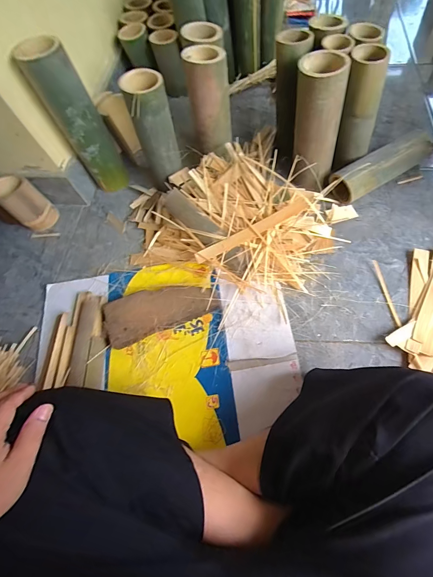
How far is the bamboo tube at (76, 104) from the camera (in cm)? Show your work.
Edge pixels: (27, 38), (126, 187)
Real size ≈ 42.8 cm
Size in pixels = √((126 − 27)² + (187 − 38)²) = 179 px
Focal length ≈ 300 px
Depth = focal length × real size ÷ size in pixels = 300 × 42.8 ÷ 179 = 71.7 cm
